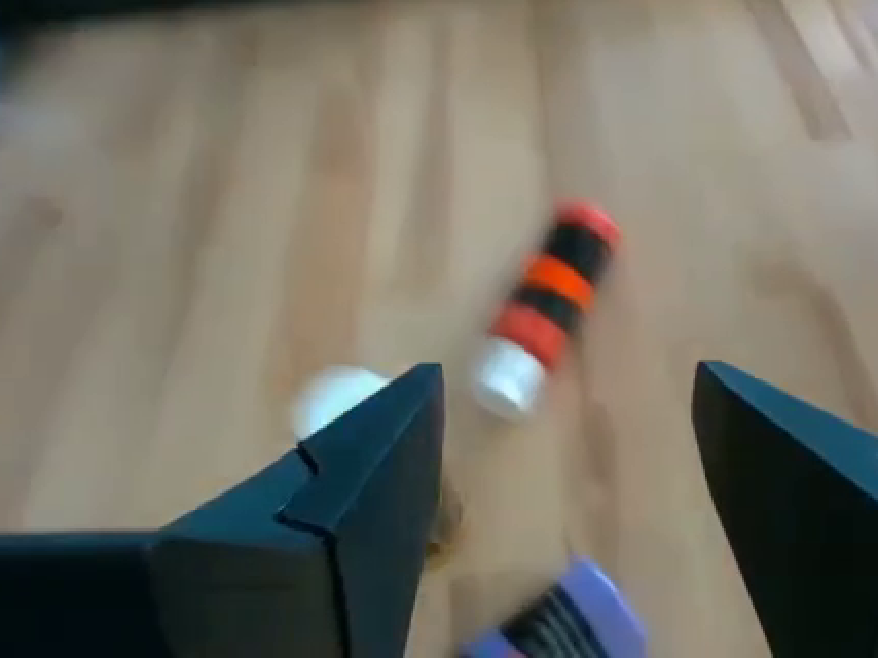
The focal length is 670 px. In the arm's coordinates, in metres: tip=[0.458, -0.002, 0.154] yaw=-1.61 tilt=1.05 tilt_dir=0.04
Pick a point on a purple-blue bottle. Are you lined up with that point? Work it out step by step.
Purple-blue bottle: pixel (580, 624)
Where the gripper would land if it went straight down: (610, 602)
Error right in the picture ≈ -0.010 m
Error up in the picture ≈ -0.005 m
Picture right, in the arm's axes = (cos(yaw), sin(yaw)) = (cos(-1.61), sin(-1.61)) = (-0.039, -0.999)
Picture up, in the arm's axes = (-sin(yaw), cos(yaw)) = (0.999, -0.039)
Move = error right × picture right + error up × picture up = -0.010 × (-0.039, -0.999) + (-0.005) × (0.999, -0.039) = (-0.005, 0.010) m
Goal = tip + move = (0.458, -0.002) + (-0.005, 0.010) = (0.453, 0.008) m
Length of the move = √((-0.005)² + 0.010²) = 0.011 m
Lined up (within 0.02 m)? 0.011 < 0.02, so yes
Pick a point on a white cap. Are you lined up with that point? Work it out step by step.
White cap: pixel (513, 373)
Where the gripper would land if it went straight down: (610, 602)
Error right in the picture ≈ -0.031 m
Error up in the picture ≈ 0.087 m
Picture right, in the arm's axes = (cos(yaw), sin(yaw)) = (cos(-1.61), sin(-1.61)) = (-0.039, -0.999)
Picture up, in the arm's axes = (-sin(yaw), cos(yaw)) = (0.999, -0.039)
Move = error right × picture right + error up × picture up = -0.031 × (-0.039, -0.999) + 0.087 × (0.999, -0.039) = (0.088, 0.028) m
Goal = tip + move = (0.458, -0.002) + (0.088, 0.028) = (0.546, 0.026) m
Length of the move = √(0.088² + 0.028²) = 0.092 m
Lined up (within 0.02 m)? 0.092 ≥ 0.02, so no
